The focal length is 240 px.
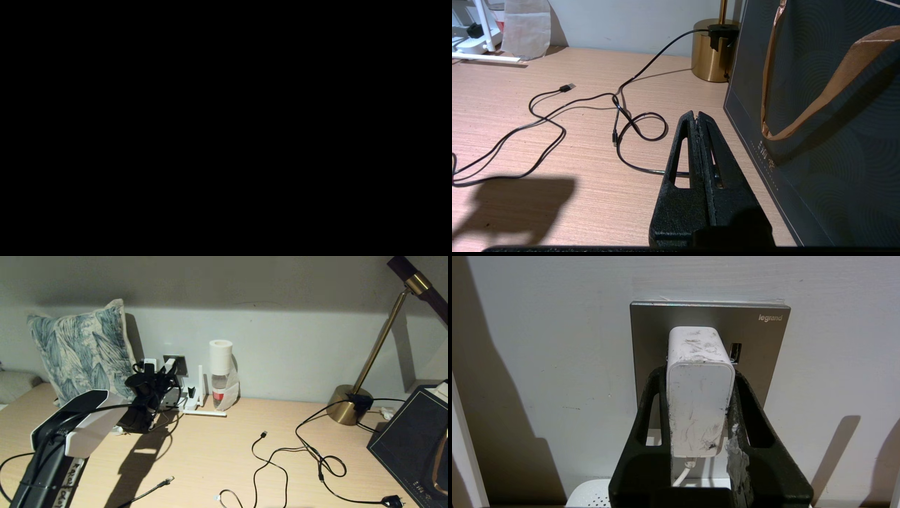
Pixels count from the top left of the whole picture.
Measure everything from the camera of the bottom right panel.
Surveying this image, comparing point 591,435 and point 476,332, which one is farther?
point 591,435

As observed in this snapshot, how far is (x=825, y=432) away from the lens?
19.6cm

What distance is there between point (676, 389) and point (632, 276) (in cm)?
7.5

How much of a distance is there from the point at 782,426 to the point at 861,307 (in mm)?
97

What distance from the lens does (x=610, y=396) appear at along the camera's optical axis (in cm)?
17.6

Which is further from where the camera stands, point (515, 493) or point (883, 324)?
point (515, 493)

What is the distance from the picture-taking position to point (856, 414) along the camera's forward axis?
187mm

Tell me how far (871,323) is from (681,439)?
14.2 centimetres

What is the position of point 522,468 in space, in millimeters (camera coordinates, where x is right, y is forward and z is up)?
(-137, 210, -77)

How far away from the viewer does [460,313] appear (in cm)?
14.4

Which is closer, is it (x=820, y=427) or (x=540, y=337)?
(x=540, y=337)

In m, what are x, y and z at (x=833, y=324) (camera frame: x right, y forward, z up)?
(0.101, 0.154, 0.037)

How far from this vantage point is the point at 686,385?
108mm

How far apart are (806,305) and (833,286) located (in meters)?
0.02

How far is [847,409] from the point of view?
0.18 meters

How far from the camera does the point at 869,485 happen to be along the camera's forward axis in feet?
0.75

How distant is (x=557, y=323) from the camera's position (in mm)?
149
